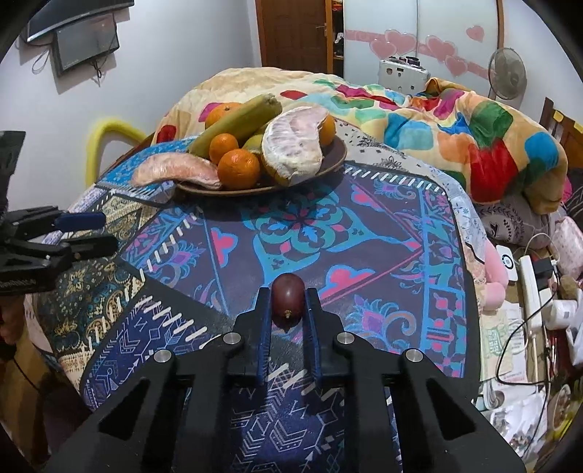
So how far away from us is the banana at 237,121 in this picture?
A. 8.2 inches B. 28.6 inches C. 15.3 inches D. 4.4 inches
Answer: A
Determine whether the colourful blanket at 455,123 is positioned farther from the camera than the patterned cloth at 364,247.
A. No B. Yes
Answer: B
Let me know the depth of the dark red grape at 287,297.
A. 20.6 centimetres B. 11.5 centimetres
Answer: B
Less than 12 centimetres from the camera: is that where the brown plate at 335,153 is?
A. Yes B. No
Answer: B
